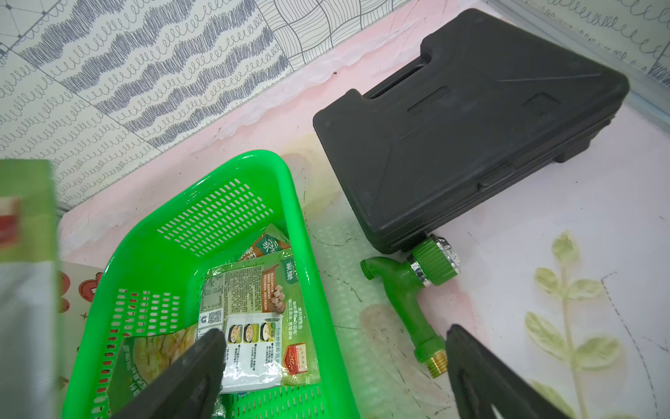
The depth at the closed black case at column 471, row 126 is 208 millimeters.
The distance between the lens and the green plastic tap at column 409, row 289 is 211 millimeters.
Of pixel column 54, row 139 and pixel column 71, row 212, the camera is farther from pixel column 71, row 212.
Relative to the camera, pixel column 58, row 211 sits at a depth of 703 millimeters.
Pixel column 58, row 211 and the flowered mat at column 580, row 254 sit about 1147 millimeters from each other.
